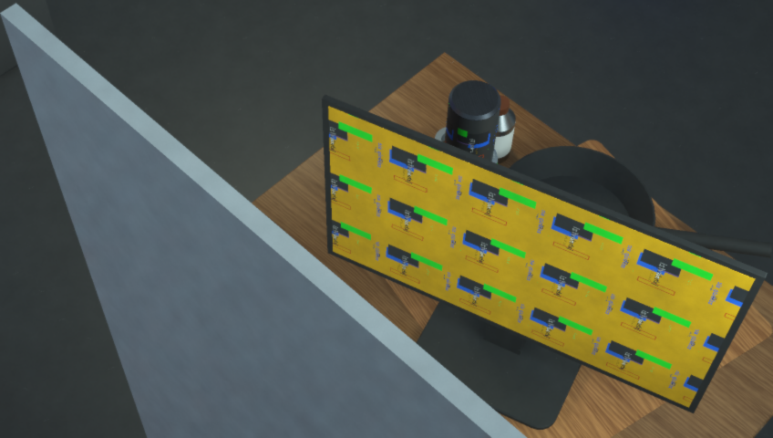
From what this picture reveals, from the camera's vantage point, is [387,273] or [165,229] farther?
[387,273]

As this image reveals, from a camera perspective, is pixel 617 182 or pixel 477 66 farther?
pixel 477 66

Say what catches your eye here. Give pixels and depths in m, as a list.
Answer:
- monitor [527, 272]: 1.484 m

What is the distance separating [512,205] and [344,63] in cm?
148.3

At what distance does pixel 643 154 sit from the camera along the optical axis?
2674mm

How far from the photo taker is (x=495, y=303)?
157.5cm

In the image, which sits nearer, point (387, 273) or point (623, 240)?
point (623, 240)

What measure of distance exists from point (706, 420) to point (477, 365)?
32.1cm

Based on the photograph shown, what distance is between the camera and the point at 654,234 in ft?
4.30

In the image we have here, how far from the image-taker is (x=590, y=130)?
8.896 feet

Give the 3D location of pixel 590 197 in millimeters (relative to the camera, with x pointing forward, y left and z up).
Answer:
(1835, -313, 33)

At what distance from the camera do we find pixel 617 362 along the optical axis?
1545mm

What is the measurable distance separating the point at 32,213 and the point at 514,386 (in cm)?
132.6

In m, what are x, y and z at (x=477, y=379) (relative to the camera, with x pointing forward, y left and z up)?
(1.647, -0.125, -0.221)

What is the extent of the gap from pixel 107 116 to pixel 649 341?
2.351ft

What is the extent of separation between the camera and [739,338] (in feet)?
5.59

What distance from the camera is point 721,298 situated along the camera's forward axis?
1342 mm

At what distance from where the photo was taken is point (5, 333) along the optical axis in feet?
7.82
